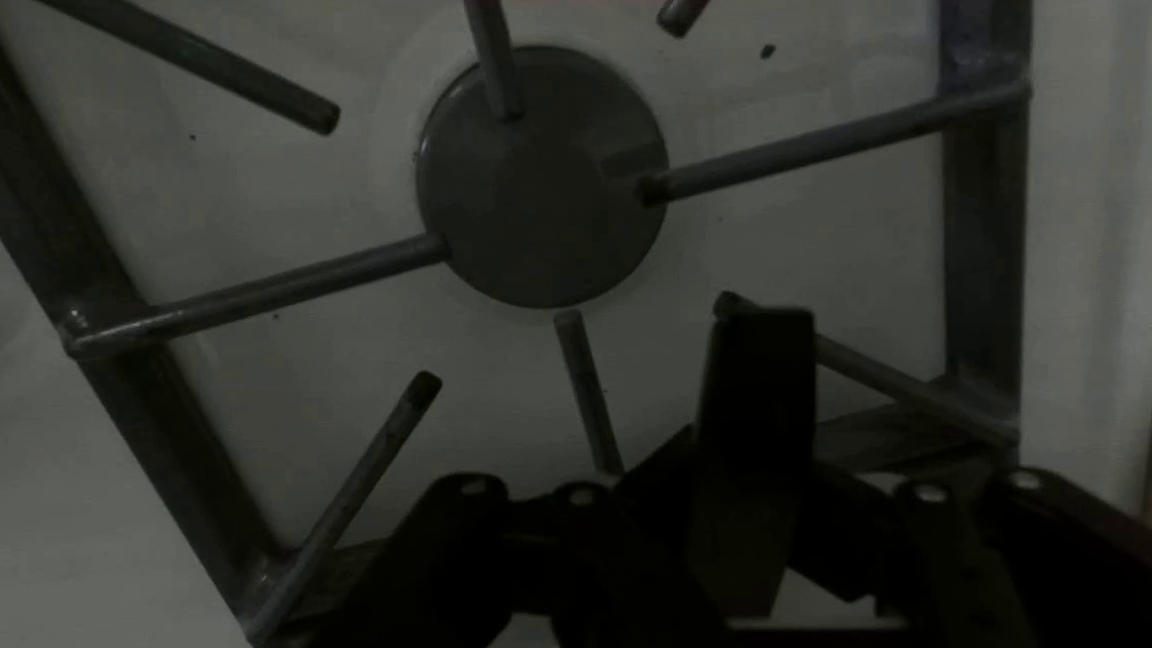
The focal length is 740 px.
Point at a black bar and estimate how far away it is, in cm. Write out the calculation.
Location: (233, 304)
Edges: (66, 349), (446, 246)
Size in the image = sqrt((446 - 66)^2 + (349 - 246)^2) = 394 px
True size ≈ 9.9 cm
Depth = focal length * true size / size in the image = 740 * 9.9 / 394 = 18.6 cm
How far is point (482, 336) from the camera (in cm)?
22.6
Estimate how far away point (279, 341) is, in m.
0.220
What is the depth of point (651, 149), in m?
0.195
